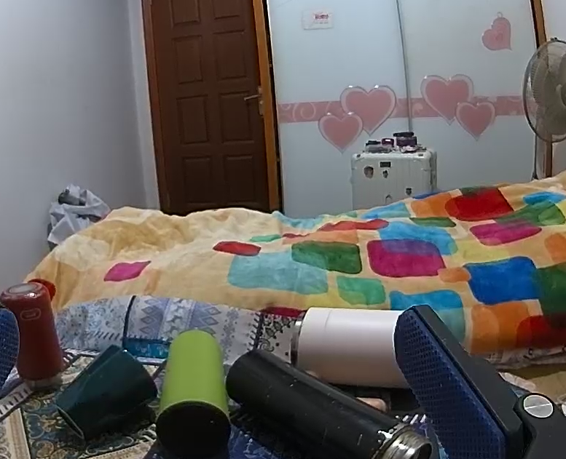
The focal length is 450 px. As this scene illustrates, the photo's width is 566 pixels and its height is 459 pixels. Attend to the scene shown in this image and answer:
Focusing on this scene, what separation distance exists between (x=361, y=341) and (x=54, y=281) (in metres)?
0.716

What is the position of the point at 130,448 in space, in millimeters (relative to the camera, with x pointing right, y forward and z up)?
(-134, 370, -210)

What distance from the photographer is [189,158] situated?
300.6cm

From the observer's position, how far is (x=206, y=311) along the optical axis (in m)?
0.729

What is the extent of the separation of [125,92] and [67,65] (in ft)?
2.261

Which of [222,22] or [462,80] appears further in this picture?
[222,22]

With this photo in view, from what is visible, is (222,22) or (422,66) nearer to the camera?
(422,66)

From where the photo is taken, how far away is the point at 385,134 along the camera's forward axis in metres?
2.214

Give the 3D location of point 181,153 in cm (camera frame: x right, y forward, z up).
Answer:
(-68.9, 300.3, 52.2)

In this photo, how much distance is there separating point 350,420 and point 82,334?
22.94 inches

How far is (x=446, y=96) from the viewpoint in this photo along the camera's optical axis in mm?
2112

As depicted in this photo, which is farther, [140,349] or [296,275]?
[296,275]

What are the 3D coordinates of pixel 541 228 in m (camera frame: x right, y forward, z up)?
(0.610, 0.932, -0.013)

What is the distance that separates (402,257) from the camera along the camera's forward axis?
92.0 centimetres

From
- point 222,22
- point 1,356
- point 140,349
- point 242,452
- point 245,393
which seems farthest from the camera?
point 222,22

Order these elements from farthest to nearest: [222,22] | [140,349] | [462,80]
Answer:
[222,22] > [462,80] > [140,349]

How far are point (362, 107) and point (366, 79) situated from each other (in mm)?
142

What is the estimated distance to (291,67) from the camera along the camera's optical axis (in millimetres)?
2202

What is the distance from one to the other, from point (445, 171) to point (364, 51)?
28.74 inches

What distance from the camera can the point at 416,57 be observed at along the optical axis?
2.088 metres

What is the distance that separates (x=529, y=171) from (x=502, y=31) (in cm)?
73.0

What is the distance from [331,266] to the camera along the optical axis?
88.0 centimetres

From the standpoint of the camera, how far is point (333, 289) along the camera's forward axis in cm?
79.9
